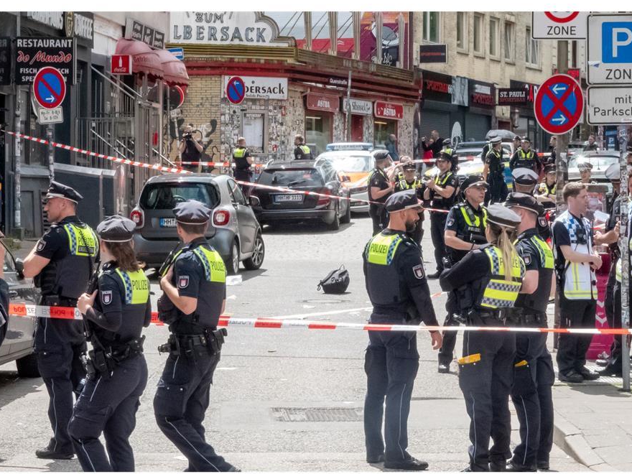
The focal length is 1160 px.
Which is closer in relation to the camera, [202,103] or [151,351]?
[151,351]

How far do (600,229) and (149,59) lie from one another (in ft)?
59.7

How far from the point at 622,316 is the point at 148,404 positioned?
4.12 metres

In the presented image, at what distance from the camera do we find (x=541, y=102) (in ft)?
50.7

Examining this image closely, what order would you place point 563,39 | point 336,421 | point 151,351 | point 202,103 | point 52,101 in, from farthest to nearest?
point 202,103 > point 52,101 > point 563,39 > point 151,351 > point 336,421

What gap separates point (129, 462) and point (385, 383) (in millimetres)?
2033

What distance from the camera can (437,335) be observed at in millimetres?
7521

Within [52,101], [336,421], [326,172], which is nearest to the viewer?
[336,421]

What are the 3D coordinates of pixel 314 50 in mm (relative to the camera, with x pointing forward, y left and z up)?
(43656, 41, 6990)

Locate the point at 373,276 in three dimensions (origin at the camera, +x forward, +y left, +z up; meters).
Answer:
(7.63, -0.38, -0.26)

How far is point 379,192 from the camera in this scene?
17555mm

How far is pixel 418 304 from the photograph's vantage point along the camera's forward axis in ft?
24.7

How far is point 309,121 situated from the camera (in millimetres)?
42831

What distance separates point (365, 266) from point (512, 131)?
5157cm

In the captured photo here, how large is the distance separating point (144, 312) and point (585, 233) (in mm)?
4859

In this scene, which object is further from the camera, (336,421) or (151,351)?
(151,351)

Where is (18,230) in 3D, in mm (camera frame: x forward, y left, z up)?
(22192, 5687, 117)

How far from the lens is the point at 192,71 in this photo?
127 feet

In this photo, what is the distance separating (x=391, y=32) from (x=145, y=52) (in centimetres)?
2154

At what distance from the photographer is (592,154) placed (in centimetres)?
3167

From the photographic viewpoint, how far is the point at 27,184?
23.6m

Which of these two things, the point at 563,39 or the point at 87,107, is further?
the point at 87,107

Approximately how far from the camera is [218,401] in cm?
970
